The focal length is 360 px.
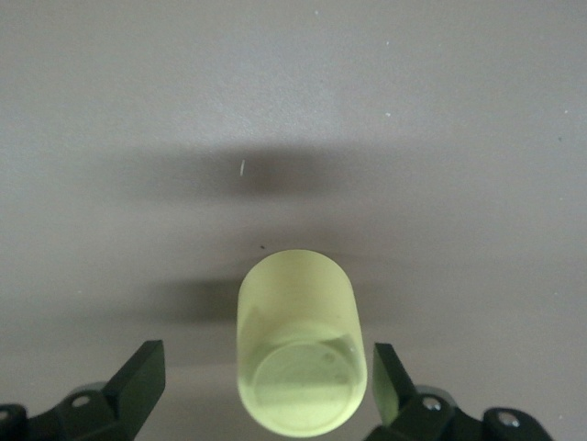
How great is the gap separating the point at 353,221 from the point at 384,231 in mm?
21

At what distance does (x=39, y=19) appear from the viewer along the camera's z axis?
0.194 metres

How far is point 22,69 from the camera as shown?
0.198 meters

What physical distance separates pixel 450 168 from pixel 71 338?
26.6 cm

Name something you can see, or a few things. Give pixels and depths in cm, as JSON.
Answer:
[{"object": "pale yellow cup", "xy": [299, 347], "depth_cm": 14.3}]

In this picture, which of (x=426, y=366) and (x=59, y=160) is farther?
(x=426, y=366)

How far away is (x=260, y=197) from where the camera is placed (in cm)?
21.8

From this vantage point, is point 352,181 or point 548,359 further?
point 548,359

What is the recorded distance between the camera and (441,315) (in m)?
0.237

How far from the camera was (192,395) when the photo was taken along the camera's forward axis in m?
0.241

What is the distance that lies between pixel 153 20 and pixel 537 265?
0.280 metres

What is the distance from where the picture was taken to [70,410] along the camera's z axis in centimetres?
10.1

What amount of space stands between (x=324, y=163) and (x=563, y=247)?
16.8 cm

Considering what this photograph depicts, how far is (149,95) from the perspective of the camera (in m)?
0.204

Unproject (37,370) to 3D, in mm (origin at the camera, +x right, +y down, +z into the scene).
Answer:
(-172, 99, 233)

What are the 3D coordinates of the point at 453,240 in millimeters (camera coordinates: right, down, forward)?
(101, 12, 227)

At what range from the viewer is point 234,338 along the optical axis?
0.235 metres

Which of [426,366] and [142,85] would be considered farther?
[426,366]
